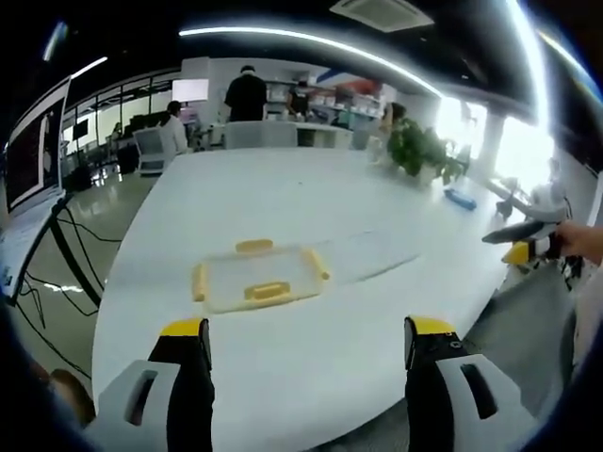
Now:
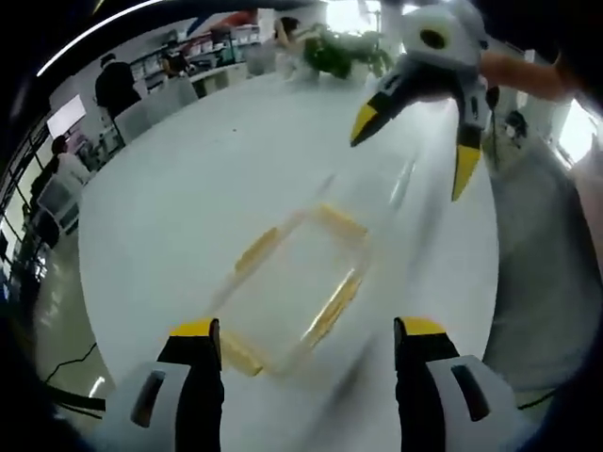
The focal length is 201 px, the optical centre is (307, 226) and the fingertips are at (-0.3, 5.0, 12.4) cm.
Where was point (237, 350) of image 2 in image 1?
[201, 287]
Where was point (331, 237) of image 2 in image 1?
[301, 268]
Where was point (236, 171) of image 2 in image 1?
[283, 207]
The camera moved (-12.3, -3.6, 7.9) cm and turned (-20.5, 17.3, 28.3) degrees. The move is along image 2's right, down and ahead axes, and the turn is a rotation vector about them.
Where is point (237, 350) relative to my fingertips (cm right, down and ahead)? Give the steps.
In image 1: (201, 287)
Lens distortion: large, but it has little effect on this depth
Corrected for the turn = (201, 287) rotated by (20.5, -17.3, -28.3) degrees = (157, 283)
Parallax in x = 157 - 237 = -80 px
Pixels from centre = 157 - 307 = -150 px
Depth = (focal length * move right - pixels from centre * move ahead) / parallax = (201 * (-12.3) - (-150) * 7.9) / (-80) = (-2472.3 - (-1185)) / (-80) = -1287.3 / (-80) = 16.1 cm
Right of the camera ≈ -6.9 cm
Down from the camera ≈ 12.3 cm
Offset = (right, down, depth) - fingertips = (-6.9, 12.3, 16.1) - (-0.3, 5.0, 12.4) = (-6.6, 7.3, 3.7) cm
Is that point where the fingertips would close? no
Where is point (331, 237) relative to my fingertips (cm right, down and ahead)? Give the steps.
In image 1: (301, 268)
Lens distortion: small
Corrected for the turn = (301, 268) rotated by (20.5, -17.3, -28.3) degrees = (244, 211)
Parallax in x = 244 - 331 = -87 px
Pixels from centre = 244 - 307 = -63 px
Depth = (focal length * move right - pixels from centre * move ahead) / parallax = (201 * (-12.3) - (-63) * 7.9) / (-87) = (-2472.3 - (-497.7)) / (-87) = -1974.6 / (-87) = 22.7 cm
Right of the camera = (x - centre x) * depth / focal length = (331 - 307) * 22.7 / 201 = 2.7 cm
Down from the camera = (y - centre y) * depth / focal length = (237 - 226) * 22.7 / 201 = 1.2 cm
Offset = (right, down, depth) - fingertips = (2.7, 1.2, 22.7) - (-0.3, 5.0, 12.4) = (3.0, -3.8, 10.3) cm
Is that point where the fingertips would close? no
